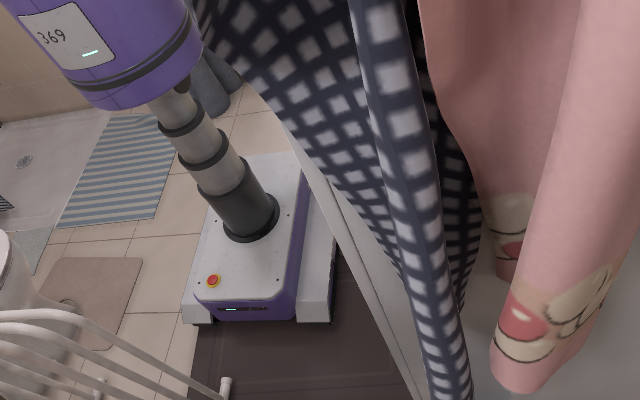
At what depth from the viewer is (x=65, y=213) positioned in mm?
2155

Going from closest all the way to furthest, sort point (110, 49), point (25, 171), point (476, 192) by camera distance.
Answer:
point (476, 192), point (110, 49), point (25, 171)

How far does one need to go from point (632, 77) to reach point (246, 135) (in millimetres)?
2038

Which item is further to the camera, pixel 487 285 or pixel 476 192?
pixel 487 285

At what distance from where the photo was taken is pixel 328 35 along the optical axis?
0.259 m

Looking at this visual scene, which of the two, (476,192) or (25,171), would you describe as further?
(25,171)

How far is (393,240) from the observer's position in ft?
1.355

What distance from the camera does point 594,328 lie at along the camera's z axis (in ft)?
1.810

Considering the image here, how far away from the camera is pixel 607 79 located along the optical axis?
0.160m

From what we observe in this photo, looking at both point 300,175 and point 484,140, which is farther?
point 300,175

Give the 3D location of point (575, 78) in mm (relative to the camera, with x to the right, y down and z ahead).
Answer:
(93, -44, 168)

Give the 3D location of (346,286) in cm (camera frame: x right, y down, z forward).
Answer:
(8.7, 28.5, 152.9)

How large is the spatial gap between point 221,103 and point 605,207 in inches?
85.73

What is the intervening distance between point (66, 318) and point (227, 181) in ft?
1.726

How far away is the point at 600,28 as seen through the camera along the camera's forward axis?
15.2cm

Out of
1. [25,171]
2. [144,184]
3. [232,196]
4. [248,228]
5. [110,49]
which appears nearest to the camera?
[110,49]

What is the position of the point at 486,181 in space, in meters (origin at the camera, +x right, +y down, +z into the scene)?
(0.115, -0.013, 0.321)

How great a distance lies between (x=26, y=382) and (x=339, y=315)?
1.096 metres

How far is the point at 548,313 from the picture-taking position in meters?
0.268

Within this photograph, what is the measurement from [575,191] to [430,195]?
0.064m

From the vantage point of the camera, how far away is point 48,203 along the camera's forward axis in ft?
7.414

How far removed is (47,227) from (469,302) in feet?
7.036

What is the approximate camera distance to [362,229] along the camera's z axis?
1.393ft
